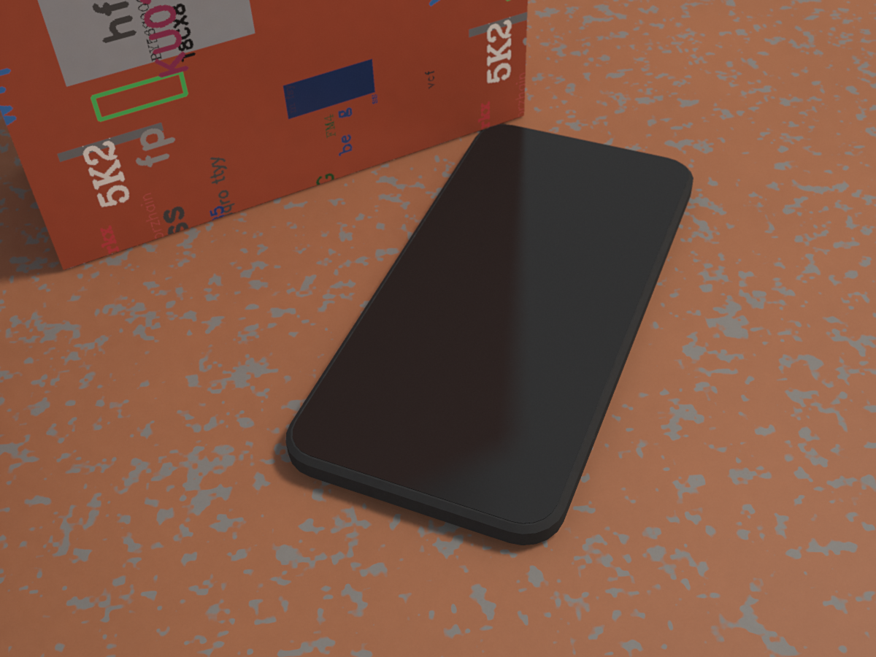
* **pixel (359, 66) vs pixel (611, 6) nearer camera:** Pixel (359, 66).
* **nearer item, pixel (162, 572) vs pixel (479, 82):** Pixel (162, 572).
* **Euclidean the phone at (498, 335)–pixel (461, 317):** 0.013 m.
